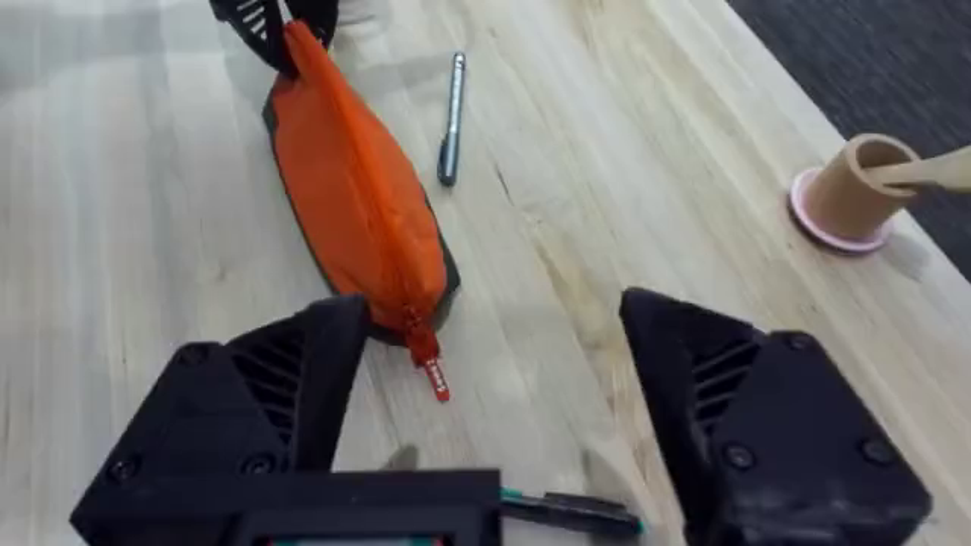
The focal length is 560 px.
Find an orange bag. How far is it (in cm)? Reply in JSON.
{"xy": [366, 217], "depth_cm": 30.6}
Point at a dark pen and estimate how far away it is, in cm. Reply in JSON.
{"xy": [449, 143], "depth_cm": 43.7}
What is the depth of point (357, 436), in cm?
32.8
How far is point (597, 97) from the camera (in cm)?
49.0
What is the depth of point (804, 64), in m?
1.917
